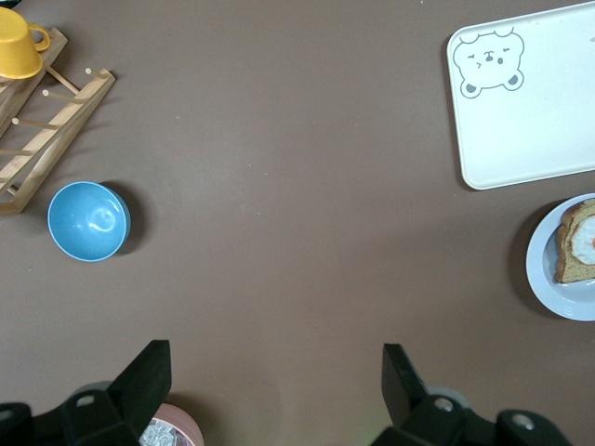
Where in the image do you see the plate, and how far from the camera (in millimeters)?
(547,270), 624 millimeters

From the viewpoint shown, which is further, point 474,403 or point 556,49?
point 474,403

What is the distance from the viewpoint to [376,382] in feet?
2.219

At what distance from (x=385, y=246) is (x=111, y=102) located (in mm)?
541

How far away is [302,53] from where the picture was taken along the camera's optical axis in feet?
1.972

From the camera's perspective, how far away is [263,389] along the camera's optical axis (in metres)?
0.685

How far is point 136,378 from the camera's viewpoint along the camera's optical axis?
11.9cm

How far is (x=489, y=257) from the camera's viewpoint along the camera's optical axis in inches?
25.16

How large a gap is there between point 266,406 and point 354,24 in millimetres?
705

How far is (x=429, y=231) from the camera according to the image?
2.085 ft

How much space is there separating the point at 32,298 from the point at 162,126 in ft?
1.350

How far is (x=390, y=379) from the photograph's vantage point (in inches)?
5.34

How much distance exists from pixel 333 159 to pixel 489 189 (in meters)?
0.276

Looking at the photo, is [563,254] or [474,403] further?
[474,403]

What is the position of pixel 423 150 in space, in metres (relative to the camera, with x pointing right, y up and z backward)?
(0.211, 0.131, -0.617)

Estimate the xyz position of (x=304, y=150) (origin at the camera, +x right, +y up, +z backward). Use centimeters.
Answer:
(0.7, 13.1, -62.3)

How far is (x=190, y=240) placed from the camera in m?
0.650
